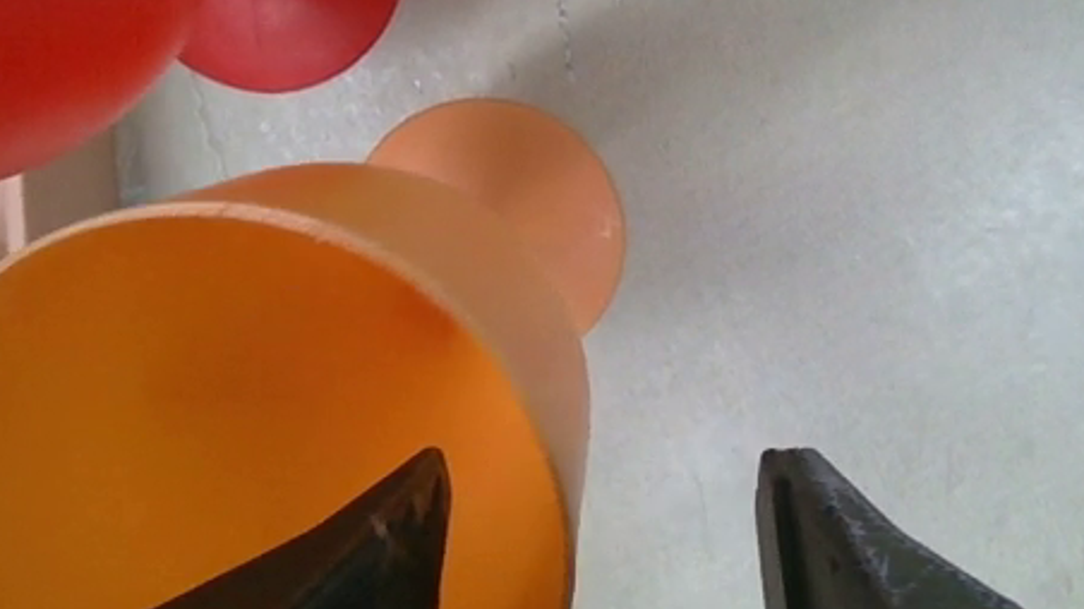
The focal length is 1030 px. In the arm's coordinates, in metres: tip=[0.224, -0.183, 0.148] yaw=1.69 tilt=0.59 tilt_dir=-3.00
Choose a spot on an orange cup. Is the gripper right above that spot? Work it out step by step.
Orange cup: pixel (159, 322)
Going straight down, the gripper lands at: (656, 268)
Error right in the picture ≈ -0.075 m
Error up in the picture ≈ 0.016 m (as if seen from straight overhead; perspective puts the point's pixel below the landing spot)
Picture right, in the arm's axes = (cos(yaw), sin(yaw)) = (cos(1.69), sin(1.69)) = (-0.119, 0.993)
Picture up, in the arm's axes = (-sin(yaw), cos(yaw)) = (-0.993, -0.119)
Move = error right * picture right + error up * picture up = -0.075 * (-0.119, 0.993) + 0.016 * (-0.993, -0.119) = (-0.007, -0.076) m
Target = tip + move = (0.224, -0.183) + (-0.007, -0.076) = (0.217, -0.259) m
Length of the move = sqrt((-0.007)^2 + (-0.076)^2) = 0.076 m
Lined up (within 0.02 m)? 0.076 >= 0.02, so no
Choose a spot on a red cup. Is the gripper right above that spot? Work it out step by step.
Red cup: pixel (3, 20)
Going straight down, the gripper lands at: (656, 268)
Error right in the picture ≈ -0.065 m
Error up in the picture ≈ 0.061 m
Picture right, in the arm's axes = (cos(yaw), sin(yaw)) = (cos(1.69), sin(1.69)) = (-0.119, 0.993)
Picture up, in the arm's axes = (-sin(yaw), cos(yaw)) = (-0.993, -0.119)
Move = error right * picture right + error up * picture up = -0.065 * (-0.119, 0.993) + 0.061 * (-0.993, -0.119) = (-0.053, -0.072) m
Target = tip + move = (0.224, -0.183) + (-0.053, -0.072) = (0.171, -0.255) m
Length of the move = sqrt((-0.053)^2 + (-0.072)^2) = 0.089 m
Lined up (within 0.02 m)? 0.089 >= 0.02, so no
